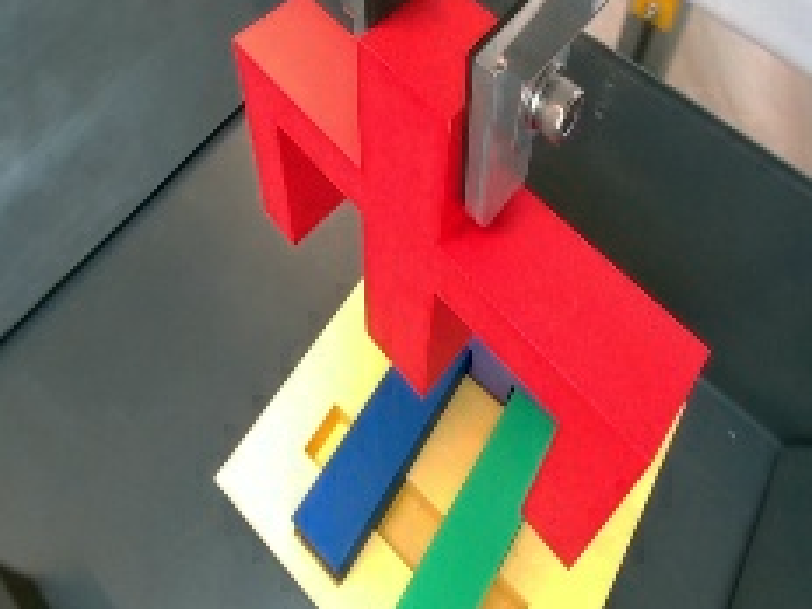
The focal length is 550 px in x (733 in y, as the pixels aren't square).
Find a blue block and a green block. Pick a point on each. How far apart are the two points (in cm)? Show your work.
Blue block: pixel (376, 456), depth ≈ 33.7 cm
Green block: pixel (481, 526), depth ≈ 31.9 cm
Difference in the image plane ≈ 6.8 cm
Depth difference = 33.7 - 31.9 = 1.8 cm
Total distance = sqrt(difference in the image plane^2 + depth difference^2) = sqrt(6.8^2 + 1.8^2) = 7.0 cm
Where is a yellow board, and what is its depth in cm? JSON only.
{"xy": [285, 460], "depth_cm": 36.3}
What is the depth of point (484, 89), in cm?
10.9
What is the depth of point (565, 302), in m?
0.133
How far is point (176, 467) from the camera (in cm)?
41.3
